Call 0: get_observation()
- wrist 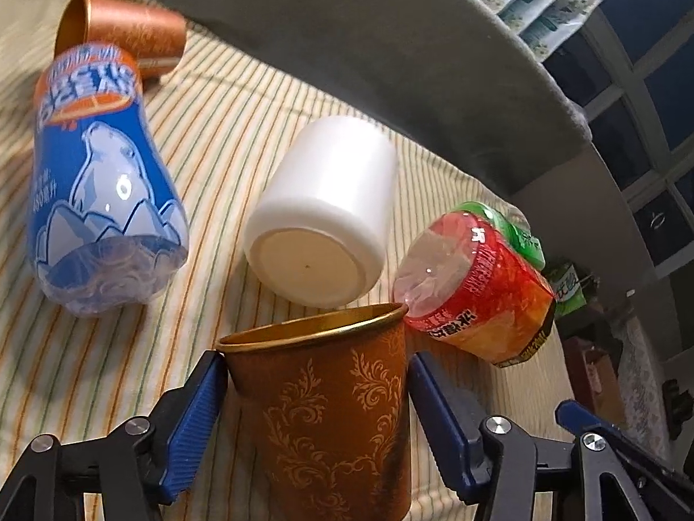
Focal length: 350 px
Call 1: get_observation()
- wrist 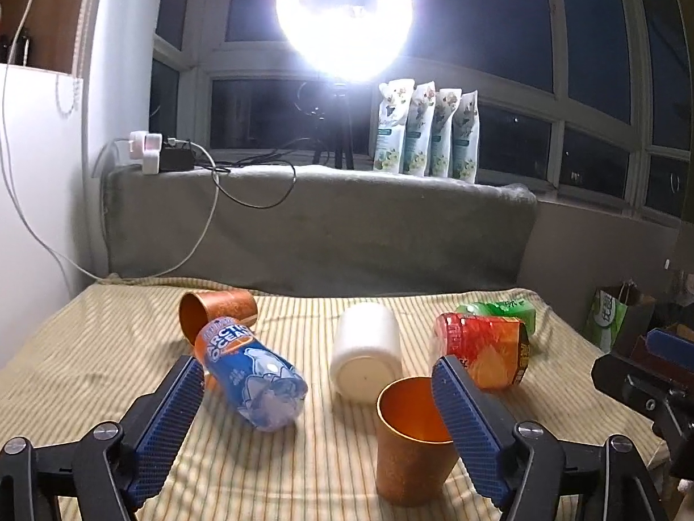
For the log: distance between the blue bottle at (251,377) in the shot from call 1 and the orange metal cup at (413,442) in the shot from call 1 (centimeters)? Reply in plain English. About 14 centimetres apart.
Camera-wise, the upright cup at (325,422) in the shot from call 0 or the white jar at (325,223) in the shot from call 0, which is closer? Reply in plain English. The upright cup is closer.
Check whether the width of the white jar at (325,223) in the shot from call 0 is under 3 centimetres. No
